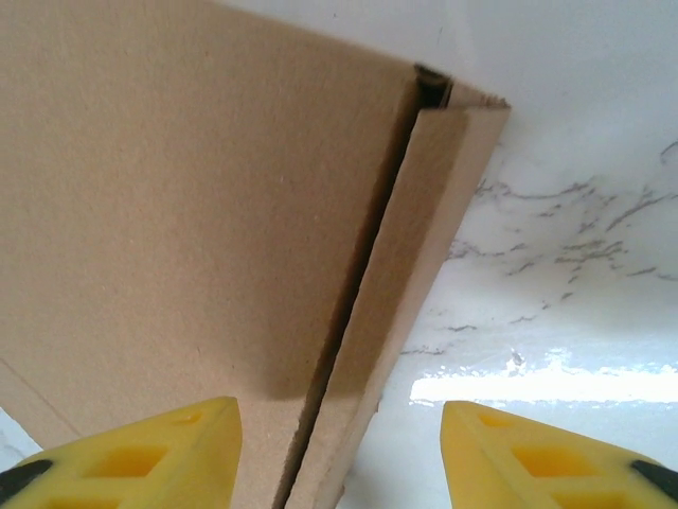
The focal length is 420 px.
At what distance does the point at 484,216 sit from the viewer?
112 mm

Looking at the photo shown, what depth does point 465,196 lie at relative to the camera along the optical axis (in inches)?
4.00

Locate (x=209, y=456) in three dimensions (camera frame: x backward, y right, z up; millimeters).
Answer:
(-74, -23, -35)

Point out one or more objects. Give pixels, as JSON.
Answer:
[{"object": "paper box", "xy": [191, 192]}]

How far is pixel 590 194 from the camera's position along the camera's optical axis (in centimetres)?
9.8

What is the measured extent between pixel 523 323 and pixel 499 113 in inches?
2.24

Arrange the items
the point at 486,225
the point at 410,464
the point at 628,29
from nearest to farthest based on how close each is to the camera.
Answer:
the point at 628,29 < the point at 486,225 < the point at 410,464

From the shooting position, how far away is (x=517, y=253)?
110 millimetres

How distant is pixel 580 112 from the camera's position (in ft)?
0.308

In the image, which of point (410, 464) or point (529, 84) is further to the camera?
point (410, 464)

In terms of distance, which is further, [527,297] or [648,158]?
[527,297]

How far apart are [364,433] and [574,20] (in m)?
0.141

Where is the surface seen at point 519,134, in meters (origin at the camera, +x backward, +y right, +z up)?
(-0.102, 0.044, 0.030)

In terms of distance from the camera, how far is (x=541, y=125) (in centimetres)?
9.9

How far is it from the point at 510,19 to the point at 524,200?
0.042 metres

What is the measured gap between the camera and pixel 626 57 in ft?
0.285

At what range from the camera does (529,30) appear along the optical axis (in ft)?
0.309
